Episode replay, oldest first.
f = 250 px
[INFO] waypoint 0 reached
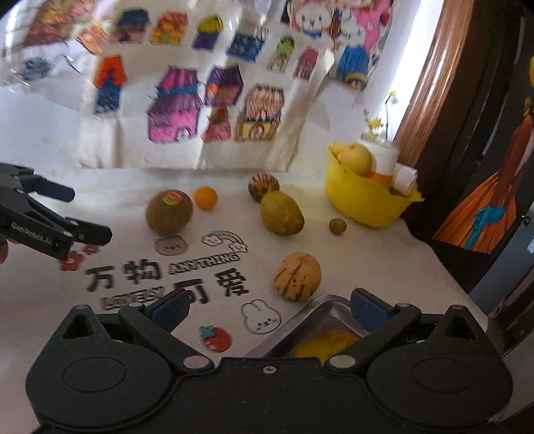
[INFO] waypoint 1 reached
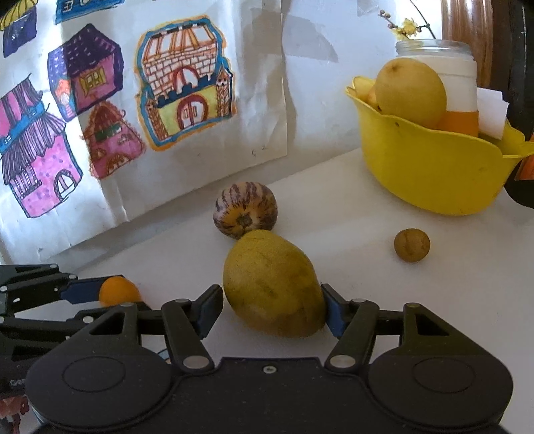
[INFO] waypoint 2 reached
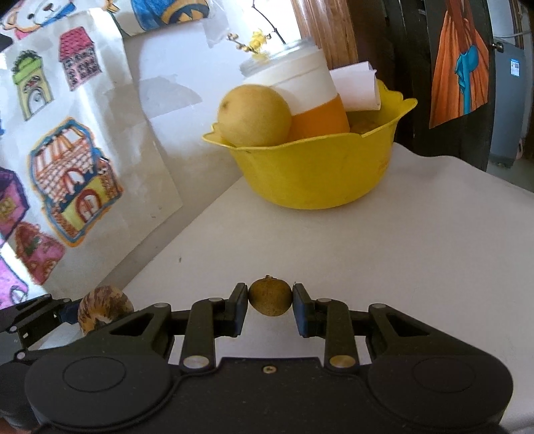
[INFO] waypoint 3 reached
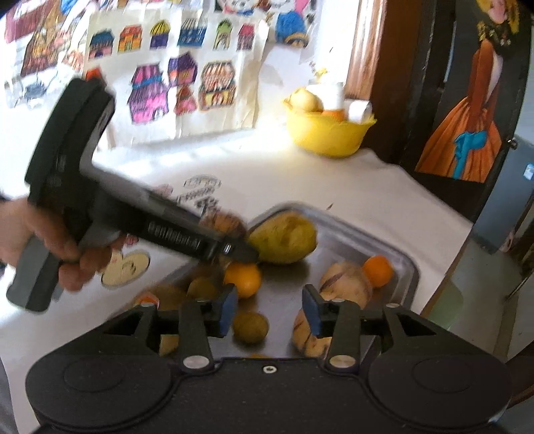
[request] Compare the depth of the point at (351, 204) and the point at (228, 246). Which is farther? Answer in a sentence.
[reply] It would be the point at (351, 204).
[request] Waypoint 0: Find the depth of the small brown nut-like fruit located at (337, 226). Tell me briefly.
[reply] Approximately 39.6 centimeters.
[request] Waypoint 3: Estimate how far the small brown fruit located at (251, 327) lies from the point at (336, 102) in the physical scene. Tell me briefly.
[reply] About 45.3 centimeters apart.
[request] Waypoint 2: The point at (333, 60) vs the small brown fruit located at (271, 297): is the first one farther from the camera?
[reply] yes
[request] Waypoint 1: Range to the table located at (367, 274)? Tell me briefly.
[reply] Approximately 17.3 centimeters.
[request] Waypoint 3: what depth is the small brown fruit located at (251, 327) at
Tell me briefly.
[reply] About 18.4 centimeters from the camera.
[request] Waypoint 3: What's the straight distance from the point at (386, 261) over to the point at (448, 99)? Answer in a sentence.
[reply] I'd say 76.6 centimeters.
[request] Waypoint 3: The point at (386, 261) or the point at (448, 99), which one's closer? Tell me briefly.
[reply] Going with the point at (386, 261).
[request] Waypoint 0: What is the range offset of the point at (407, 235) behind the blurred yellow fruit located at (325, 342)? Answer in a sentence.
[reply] Depth difference is 29.7 centimeters.
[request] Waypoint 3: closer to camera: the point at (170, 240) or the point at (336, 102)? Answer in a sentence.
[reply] The point at (170, 240) is nearer the lens.
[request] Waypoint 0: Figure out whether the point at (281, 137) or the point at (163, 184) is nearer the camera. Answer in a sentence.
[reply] The point at (163, 184) is closest.
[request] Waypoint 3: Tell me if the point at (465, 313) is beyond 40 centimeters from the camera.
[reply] yes
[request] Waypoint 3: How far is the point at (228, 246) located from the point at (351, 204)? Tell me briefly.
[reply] 26.4 centimeters or so.
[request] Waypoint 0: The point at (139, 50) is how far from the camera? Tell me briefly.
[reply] Estimated at 21.7 centimeters.
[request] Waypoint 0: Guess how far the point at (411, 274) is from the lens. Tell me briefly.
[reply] Close to 37.7 centimeters.
